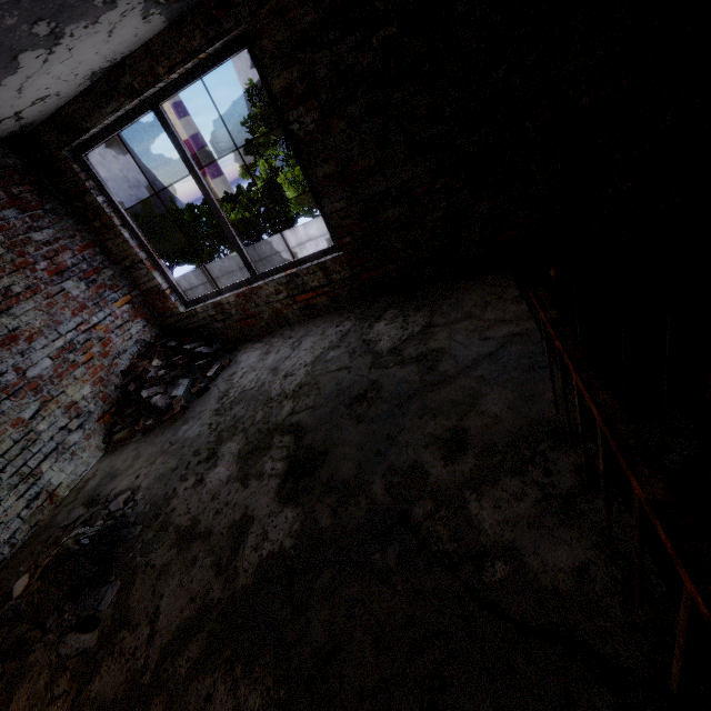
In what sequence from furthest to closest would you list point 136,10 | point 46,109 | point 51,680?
point 46,109 > point 136,10 > point 51,680

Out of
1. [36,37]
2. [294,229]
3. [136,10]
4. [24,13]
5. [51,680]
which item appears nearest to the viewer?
[51,680]

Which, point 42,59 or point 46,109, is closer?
point 42,59

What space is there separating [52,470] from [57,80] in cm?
373

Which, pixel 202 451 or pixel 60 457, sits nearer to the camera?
pixel 202 451

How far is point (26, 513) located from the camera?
3342 millimetres

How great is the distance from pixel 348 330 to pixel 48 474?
3.40 meters

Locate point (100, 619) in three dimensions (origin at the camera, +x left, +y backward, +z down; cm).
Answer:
(160, -222, 165)

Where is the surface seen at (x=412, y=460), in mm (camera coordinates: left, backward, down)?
(-363, -2258, 667)

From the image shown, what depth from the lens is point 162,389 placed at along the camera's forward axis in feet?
14.1

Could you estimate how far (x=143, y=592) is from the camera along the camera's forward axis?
2.26 m

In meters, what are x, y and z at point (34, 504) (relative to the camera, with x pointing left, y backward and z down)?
(3.08, -3.42, 1.44)

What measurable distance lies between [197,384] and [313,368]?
5.73ft

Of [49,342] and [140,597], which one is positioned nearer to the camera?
[140,597]

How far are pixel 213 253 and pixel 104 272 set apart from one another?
24675 mm

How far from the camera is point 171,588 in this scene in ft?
7.23

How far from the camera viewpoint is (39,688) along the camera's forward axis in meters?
2.02

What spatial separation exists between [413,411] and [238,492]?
1.44m

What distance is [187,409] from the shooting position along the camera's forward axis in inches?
163

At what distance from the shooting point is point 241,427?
3377mm

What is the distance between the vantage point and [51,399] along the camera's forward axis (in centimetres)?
375

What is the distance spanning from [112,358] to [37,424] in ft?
3.65

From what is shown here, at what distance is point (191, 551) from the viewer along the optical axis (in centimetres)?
238
